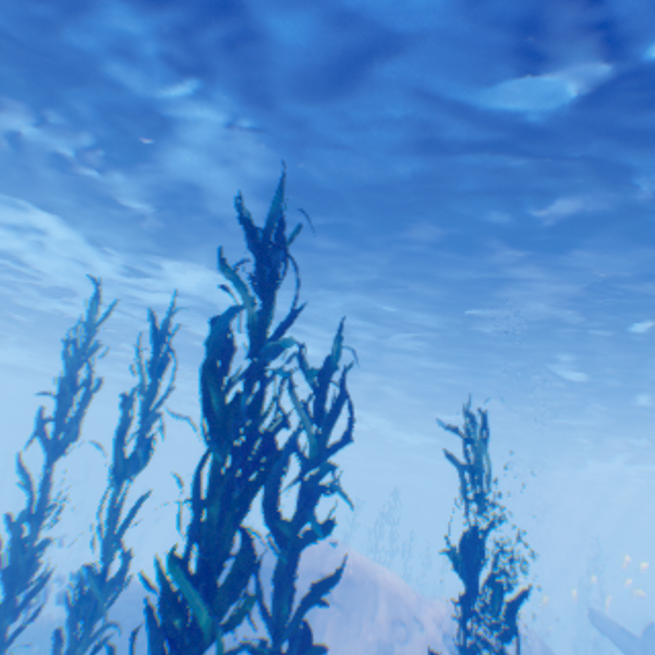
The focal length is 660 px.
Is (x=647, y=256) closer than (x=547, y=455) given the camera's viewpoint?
Yes

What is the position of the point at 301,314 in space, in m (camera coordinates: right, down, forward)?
(-0.78, -0.57, 23.92)

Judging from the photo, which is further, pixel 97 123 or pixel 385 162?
pixel 97 123

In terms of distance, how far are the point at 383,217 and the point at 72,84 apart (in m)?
6.86

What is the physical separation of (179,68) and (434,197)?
5.65m

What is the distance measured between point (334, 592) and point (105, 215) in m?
11.9

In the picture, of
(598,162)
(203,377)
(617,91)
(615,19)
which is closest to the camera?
(203,377)

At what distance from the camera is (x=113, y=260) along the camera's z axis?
2205cm

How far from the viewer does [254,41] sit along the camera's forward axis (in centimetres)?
1011

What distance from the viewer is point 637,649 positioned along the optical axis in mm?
23456

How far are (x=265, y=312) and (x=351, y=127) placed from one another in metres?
6.72

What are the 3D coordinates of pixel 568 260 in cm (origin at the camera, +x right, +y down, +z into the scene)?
(593, -166, 1535)

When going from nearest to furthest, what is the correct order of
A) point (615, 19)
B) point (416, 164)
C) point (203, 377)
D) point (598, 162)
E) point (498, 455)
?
point (203, 377) → point (615, 19) → point (598, 162) → point (416, 164) → point (498, 455)

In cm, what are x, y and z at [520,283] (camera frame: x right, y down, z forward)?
(533, -124, 1727)

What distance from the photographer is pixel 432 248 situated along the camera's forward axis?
16.2m

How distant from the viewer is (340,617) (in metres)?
17.8

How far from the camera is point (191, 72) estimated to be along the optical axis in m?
11.3

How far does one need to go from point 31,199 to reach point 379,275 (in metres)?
9.54

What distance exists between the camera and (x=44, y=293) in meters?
27.8

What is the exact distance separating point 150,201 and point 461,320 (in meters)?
10.3

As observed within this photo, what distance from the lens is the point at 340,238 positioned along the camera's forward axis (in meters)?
16.7

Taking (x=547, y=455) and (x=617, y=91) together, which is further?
(x=547, y=455)

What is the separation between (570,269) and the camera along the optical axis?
51.7ft
